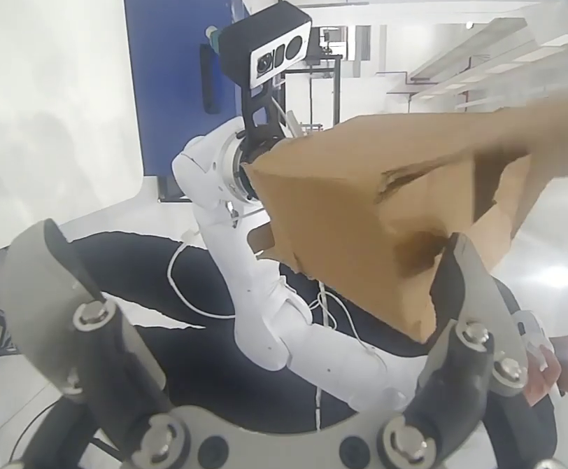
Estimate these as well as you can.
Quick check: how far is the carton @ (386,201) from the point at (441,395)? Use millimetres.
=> 64mm
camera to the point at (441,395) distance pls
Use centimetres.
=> 7.0cm
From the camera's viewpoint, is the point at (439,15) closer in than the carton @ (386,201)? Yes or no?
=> no
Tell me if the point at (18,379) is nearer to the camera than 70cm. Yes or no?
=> no
